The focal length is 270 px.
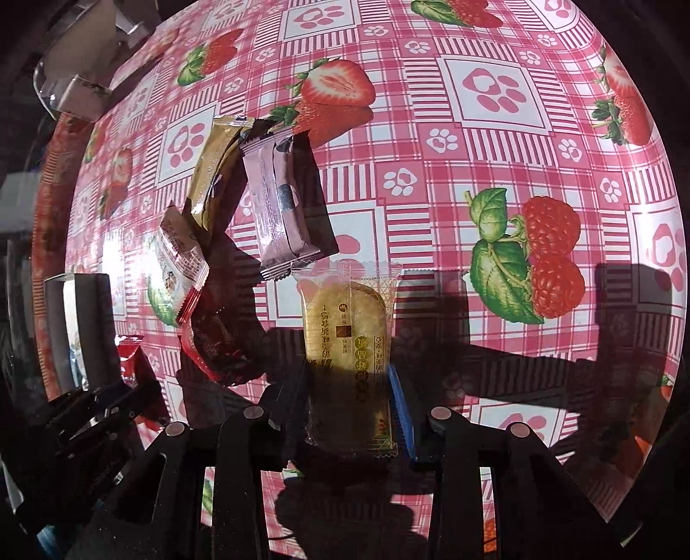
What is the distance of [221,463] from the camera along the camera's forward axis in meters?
0.053

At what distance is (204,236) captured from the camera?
16.8 centimetres

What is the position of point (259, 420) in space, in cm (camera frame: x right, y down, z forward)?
(-2.8, 4.0, 7.4)

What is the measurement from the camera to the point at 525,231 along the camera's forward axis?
13.5 centimetres

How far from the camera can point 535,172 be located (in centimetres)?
12.9

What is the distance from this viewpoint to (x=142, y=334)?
0.204 metres

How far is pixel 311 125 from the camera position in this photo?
157 mm

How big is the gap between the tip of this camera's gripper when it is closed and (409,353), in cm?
4.4

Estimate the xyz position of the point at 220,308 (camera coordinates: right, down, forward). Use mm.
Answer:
(-92, 11, 177)

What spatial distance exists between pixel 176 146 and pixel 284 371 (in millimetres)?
224

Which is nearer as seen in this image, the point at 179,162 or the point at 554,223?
the point at 554,223

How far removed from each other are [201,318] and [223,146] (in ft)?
0.413

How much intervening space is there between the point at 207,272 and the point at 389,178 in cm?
12.9

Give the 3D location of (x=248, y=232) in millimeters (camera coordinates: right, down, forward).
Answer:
(-68, -41, 170)

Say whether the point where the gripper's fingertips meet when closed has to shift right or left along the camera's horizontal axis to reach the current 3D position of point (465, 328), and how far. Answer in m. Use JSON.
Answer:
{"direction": "right", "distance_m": 0.069}

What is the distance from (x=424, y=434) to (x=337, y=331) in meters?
0.056

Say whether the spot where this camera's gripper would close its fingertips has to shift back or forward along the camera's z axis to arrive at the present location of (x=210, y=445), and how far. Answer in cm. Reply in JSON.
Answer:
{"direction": "back", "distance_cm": 6.5}

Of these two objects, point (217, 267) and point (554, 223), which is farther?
point (217, 267)

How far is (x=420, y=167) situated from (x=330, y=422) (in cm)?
15.0

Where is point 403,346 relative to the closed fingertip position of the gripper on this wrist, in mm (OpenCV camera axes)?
(32, -4, 26)

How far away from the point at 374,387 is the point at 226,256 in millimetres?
135

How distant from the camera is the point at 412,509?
0.161m

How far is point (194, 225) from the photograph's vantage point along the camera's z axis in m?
0.165

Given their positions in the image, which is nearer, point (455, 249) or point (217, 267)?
point (455, 249)

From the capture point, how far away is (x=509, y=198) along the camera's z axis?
135 mm
